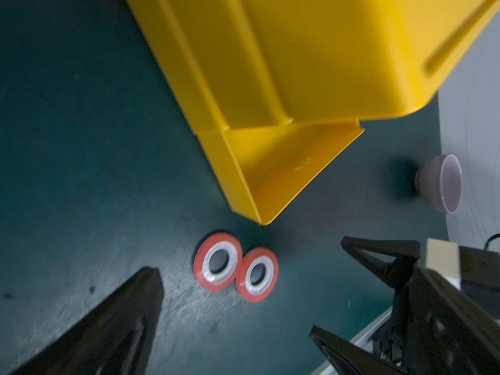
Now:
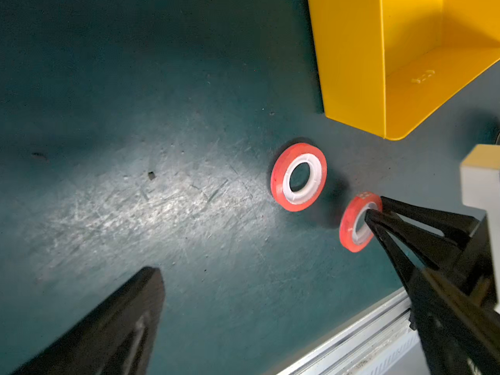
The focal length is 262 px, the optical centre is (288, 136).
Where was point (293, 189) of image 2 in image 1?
[214, 272]
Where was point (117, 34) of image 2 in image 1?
[62, 202]
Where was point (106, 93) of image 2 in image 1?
[55, 241]
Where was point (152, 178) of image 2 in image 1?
[92, 291]
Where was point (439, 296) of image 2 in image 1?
on the gripper
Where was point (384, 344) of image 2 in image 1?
out of view
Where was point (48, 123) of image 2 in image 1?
[14, 272]
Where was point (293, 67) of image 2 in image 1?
[198, 182]
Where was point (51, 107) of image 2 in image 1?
[17, 260]
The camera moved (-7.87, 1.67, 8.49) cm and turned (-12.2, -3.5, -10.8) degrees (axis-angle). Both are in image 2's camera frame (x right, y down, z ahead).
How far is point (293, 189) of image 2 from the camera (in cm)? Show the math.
Match in image 1: (214, 272)
Lens distortion: small, but non-square pixels can throw off triangulation
Depth by eye: about 20.7 cm
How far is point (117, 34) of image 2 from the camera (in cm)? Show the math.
Match in image 1: (62, 202)
Lens distortion: small, but non-square pixels can throw off triangulation
Depth by eye: about 12.3 cm
